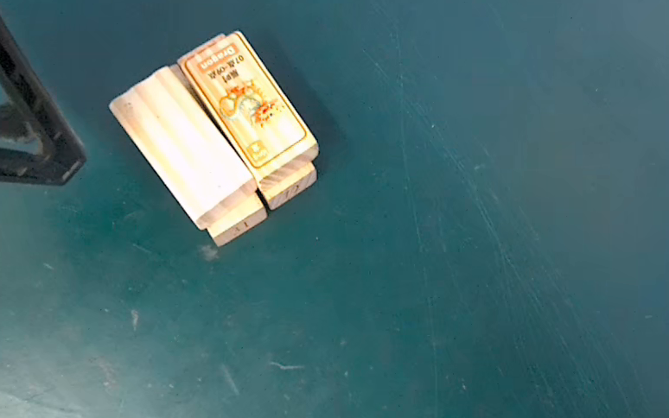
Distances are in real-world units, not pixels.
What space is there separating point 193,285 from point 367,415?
0.09 m

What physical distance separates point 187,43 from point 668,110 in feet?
0.78

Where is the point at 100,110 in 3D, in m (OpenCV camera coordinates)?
(-0.105, -0.041, 0.284)

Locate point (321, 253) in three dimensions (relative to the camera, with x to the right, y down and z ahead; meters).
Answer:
(-0.004, 0.019, 0.260)

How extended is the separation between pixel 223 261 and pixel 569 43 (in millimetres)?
197

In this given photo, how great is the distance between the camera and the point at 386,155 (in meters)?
0.27

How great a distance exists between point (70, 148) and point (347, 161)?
0.11 m

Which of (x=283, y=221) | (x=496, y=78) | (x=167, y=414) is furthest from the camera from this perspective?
(x=496, y=78)

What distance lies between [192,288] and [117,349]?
38 millimetres

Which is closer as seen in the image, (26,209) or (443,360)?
(443,360)

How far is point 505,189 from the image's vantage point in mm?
267

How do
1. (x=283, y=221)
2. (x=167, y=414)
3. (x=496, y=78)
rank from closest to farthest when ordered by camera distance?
(x=167, y=414) < (x=283, y=221) < (x=496, y=78)

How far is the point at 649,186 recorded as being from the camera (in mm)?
267

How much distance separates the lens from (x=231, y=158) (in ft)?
0.80

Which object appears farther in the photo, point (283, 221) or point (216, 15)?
point (216, 15)

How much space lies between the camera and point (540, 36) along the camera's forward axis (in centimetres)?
29.2

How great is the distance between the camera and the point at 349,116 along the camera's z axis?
0.28 metres

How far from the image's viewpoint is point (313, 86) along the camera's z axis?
0.28m

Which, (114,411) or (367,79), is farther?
(367,79)

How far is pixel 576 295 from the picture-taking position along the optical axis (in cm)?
25.1

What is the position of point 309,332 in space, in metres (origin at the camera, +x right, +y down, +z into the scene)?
(-0.009, 0.050, 0.250)

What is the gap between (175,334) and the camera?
25.1 centimetres

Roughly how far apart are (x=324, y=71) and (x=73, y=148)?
12.1 centimetres
